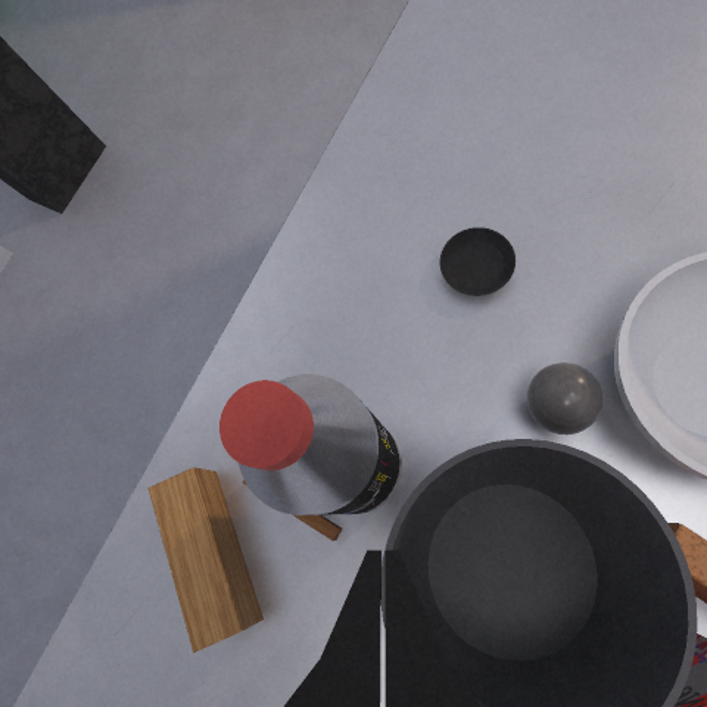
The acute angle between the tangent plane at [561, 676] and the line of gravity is 12°.
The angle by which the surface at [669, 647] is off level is 89°.
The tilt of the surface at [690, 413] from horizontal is 0°.
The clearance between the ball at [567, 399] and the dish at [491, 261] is 6 cm.
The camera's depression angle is 71°.
